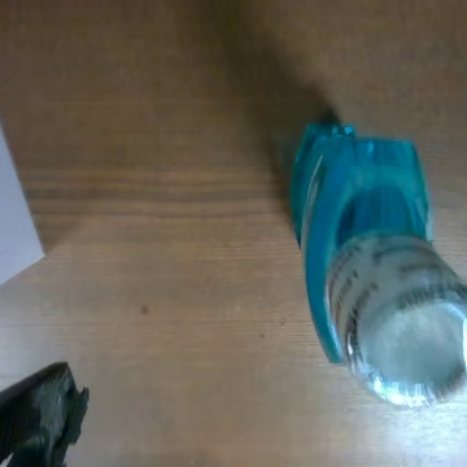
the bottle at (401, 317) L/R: Right.
